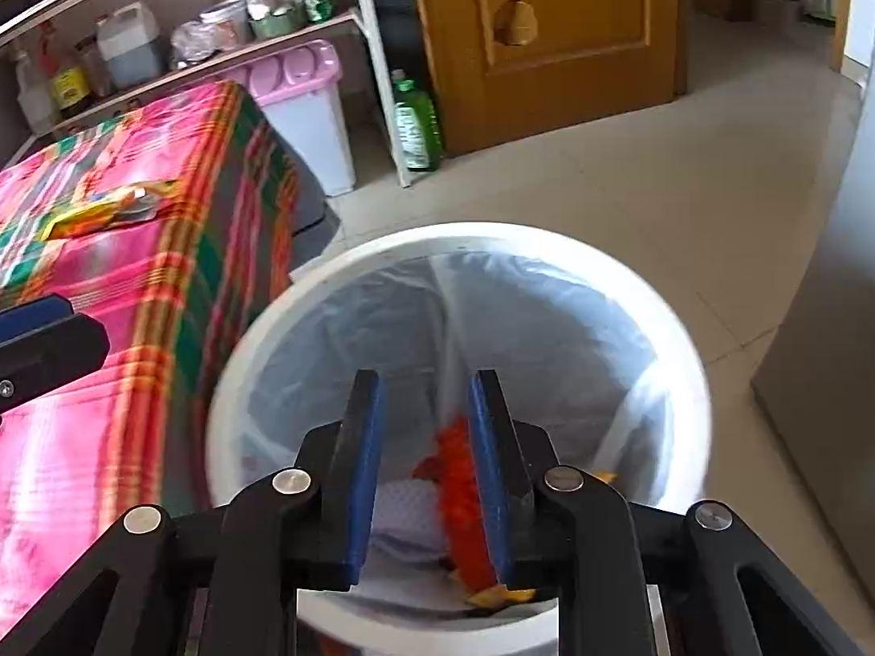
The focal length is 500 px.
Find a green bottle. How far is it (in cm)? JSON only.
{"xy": [413, 106], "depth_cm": 111.7}
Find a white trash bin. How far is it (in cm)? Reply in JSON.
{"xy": [592, 360], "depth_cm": 28.5}
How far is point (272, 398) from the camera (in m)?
0.263
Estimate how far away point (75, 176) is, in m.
0.399
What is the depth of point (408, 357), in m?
0.348
